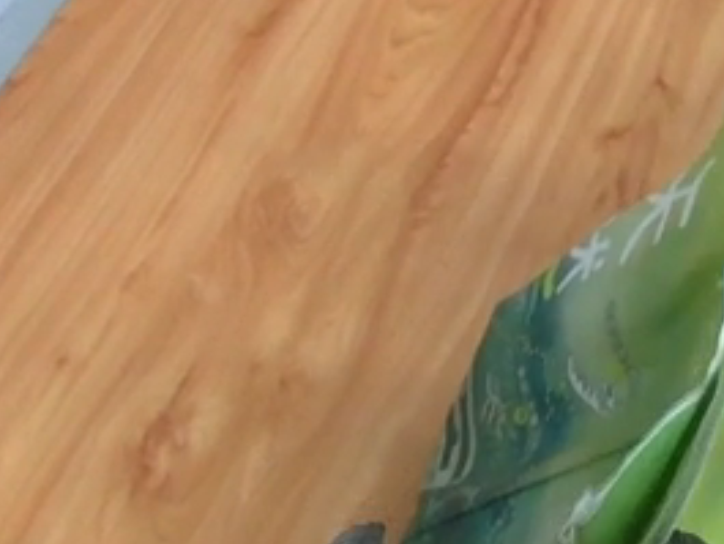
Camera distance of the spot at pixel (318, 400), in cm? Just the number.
48.3

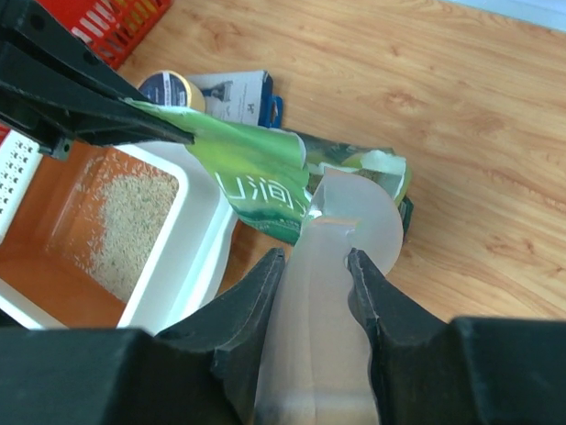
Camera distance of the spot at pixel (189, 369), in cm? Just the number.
4.7

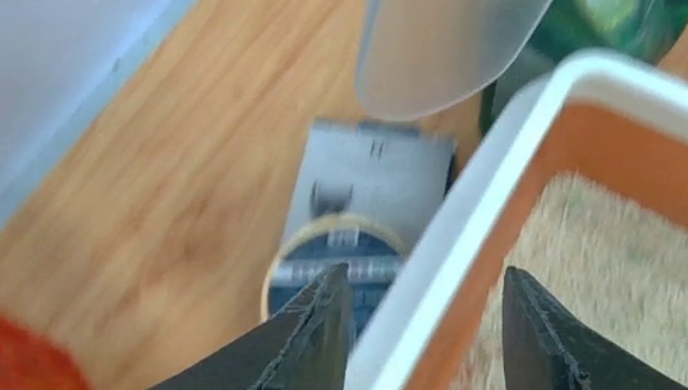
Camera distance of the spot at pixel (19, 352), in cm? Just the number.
43.0

